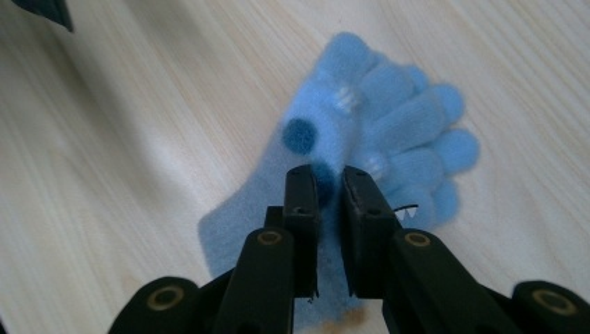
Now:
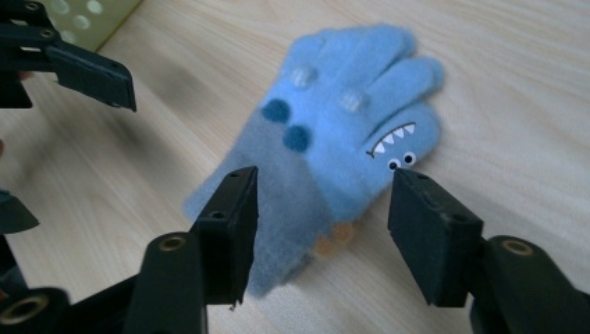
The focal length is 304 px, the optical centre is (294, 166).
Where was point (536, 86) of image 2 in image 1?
[548, 198]
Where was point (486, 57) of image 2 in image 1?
[518, 151]
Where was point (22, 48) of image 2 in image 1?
moved
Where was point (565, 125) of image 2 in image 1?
[555, 243]
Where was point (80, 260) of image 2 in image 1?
[29, 222]
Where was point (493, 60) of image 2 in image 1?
[523, 157]
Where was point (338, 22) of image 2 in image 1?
[391, 47]
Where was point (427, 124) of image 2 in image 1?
[448, 206]
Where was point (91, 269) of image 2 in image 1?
[44, 236]
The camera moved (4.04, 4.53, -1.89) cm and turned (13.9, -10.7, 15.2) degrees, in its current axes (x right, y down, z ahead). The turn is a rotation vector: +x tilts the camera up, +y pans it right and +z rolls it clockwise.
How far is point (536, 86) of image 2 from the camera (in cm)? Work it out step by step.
Same point in image 1: (548, 198)
Lens distortion: small
Corrected for the turn = (548, 198) rotated by (-13.9, 10.7, -15.2) degrees = (685, 195)
Parallax in x = 685 - 536 = 149 px
Pixels from centre = 685 - 294 = 391 px
Depth = (focal length · move right - pixels from centre · move ahead) / parallax = (304 · 4.04 - 391 · (-1.89)) / 149 = (1228.16 - (-738.99)) / 149 = 1967.15 / 149 = 13.2 cm
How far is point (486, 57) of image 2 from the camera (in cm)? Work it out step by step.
Same point in image 1: (518, 151)
Lens distortion: small
Corrected for the turn = (518, 151) rotated by (-13.9, 10.7, -15.2) degrees = (614, 151)
Parallax in x = 614 - 486 = 128 px
Pixels from centre = 614 - 294 = 320 px
Depth = (focal length · move right - pixels from centre · move ahead) / parallax = (304 · 4.04 - 320 · (-1.89)) / 128 = (1228.16 - (-604.8)) / 128 = 1832.96 / 128 = 14.3 cm
